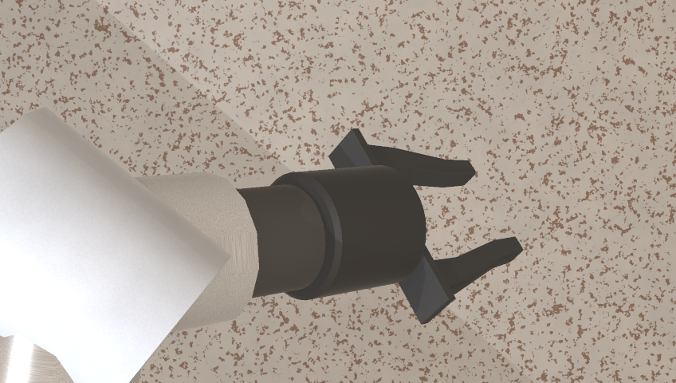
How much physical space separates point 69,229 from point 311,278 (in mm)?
138

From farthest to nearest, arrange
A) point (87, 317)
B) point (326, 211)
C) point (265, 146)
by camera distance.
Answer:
1. point (265, 146)
2. point (326, 211)
3. point (87, 317)

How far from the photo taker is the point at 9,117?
60.30 inches

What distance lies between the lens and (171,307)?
1.333 feet

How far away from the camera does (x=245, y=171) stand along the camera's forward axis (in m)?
1.537

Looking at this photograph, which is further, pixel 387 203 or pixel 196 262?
pixel 387 203

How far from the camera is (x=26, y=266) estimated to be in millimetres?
400

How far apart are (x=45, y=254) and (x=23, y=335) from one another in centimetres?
3.3

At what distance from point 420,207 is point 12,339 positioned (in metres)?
0.214

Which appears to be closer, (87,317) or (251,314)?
(87,317)

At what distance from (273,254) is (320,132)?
1057 millimetres

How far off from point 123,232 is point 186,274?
28 millimetres

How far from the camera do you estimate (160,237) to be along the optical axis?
0.419m

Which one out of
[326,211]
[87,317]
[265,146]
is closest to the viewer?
[87,317]

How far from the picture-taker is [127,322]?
0.401m

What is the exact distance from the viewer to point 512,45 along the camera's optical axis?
60.28 inches

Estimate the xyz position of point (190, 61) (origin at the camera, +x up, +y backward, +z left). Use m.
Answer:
(0.181, -1.530, 0.204)

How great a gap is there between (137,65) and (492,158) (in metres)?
0.510

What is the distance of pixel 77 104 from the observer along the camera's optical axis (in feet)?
5.024

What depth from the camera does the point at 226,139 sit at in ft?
5.035

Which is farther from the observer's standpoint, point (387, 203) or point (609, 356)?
point (609, 356)

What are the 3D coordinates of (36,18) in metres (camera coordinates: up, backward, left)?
(0.239, -1.526, 0.417)

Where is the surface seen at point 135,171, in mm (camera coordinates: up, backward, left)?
(27, -1536, 281)
